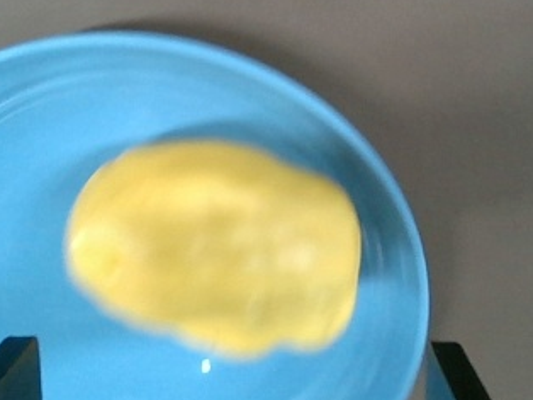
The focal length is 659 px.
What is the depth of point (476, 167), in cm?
23.4
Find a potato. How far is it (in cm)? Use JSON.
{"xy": [214, 246], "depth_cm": 18.3}
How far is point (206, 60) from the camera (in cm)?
19.4
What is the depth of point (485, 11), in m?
0.218
